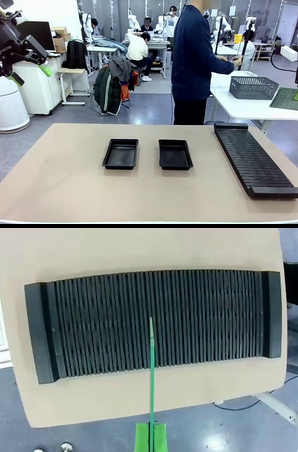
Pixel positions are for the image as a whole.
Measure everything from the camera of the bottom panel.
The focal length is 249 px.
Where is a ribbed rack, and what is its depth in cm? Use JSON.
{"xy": [98, 330], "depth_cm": 43.3}
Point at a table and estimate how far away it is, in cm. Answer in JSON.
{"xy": [133, 239], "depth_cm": 41.8}
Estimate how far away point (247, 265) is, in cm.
45.8
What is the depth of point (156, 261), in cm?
43.5
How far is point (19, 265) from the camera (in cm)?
40.1
